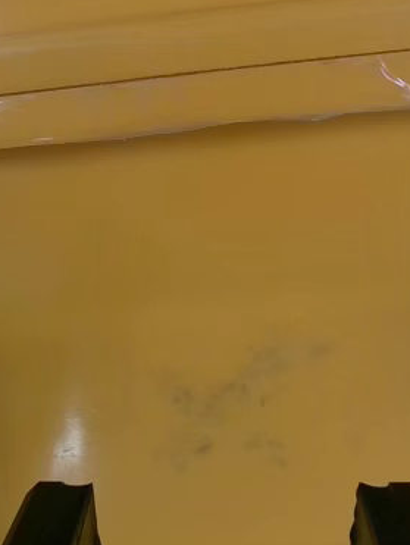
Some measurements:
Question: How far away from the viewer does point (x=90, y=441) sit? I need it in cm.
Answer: roughly 28.9cm

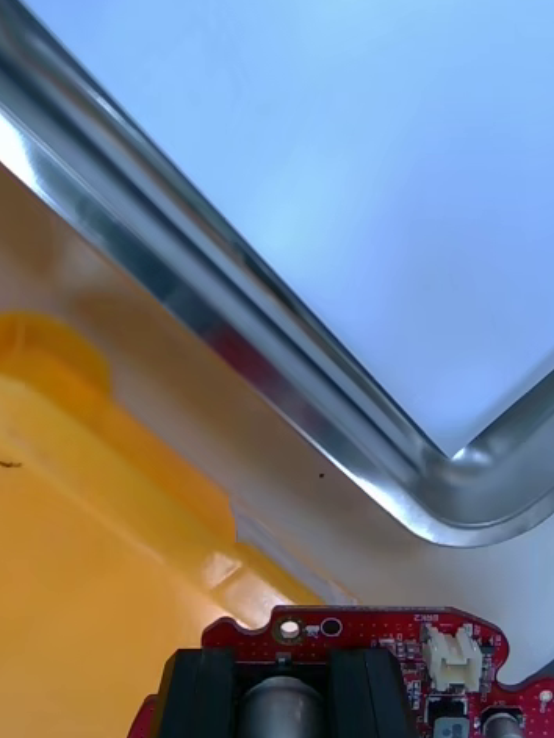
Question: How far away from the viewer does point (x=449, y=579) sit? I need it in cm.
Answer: roughly 26.0cm

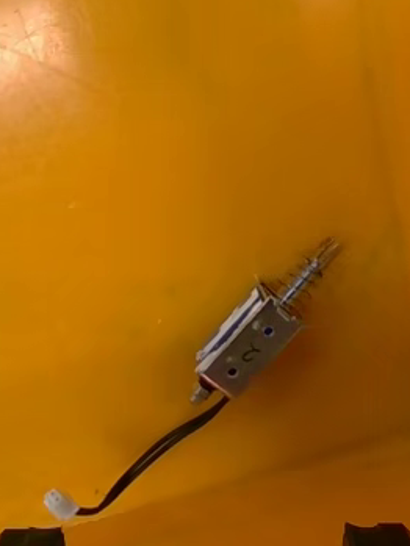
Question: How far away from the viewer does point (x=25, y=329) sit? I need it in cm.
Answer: roughly 18.0cm

